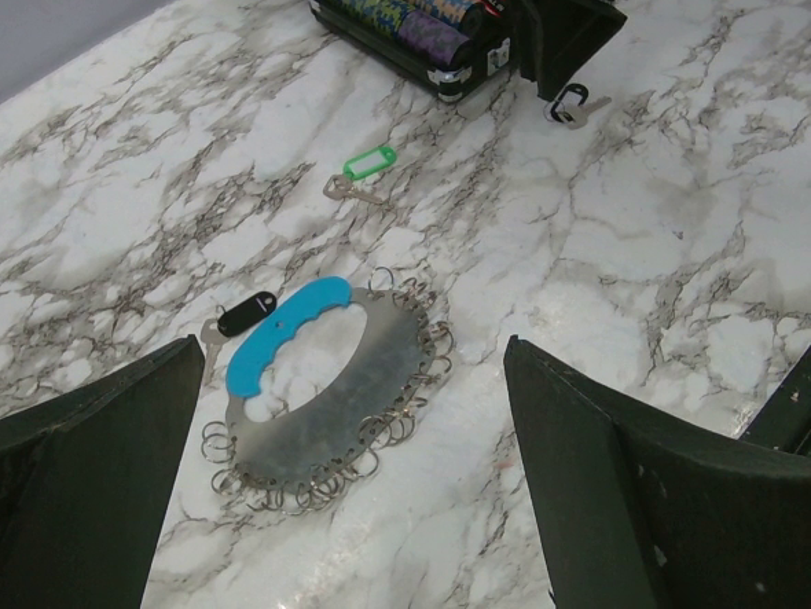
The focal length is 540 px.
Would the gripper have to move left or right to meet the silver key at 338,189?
left

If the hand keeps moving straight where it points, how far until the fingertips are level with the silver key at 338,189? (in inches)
11.0 inches

